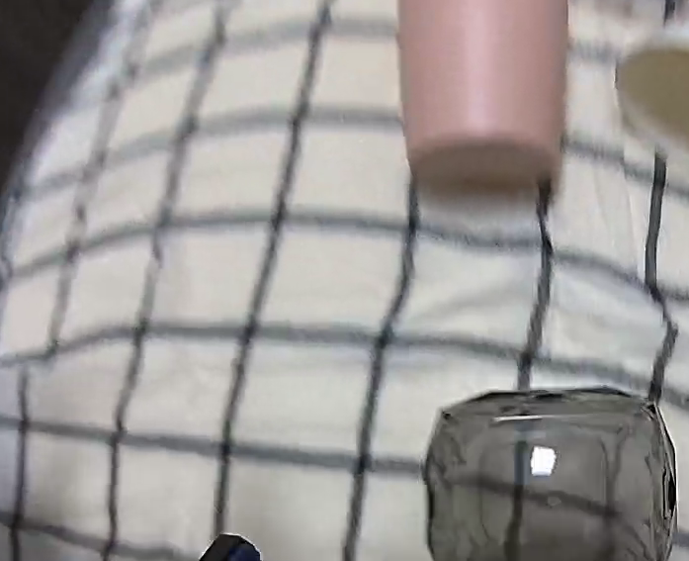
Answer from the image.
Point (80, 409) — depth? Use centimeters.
It's about 28.5 cm away.

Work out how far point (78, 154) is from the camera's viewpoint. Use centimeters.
It's about 33.2 cm away.

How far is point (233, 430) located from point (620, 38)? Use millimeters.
260 mm

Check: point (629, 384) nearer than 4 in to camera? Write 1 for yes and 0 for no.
0

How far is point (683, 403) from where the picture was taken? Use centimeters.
I'd estimate 21.0 cm.

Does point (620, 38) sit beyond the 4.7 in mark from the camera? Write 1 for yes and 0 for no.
1

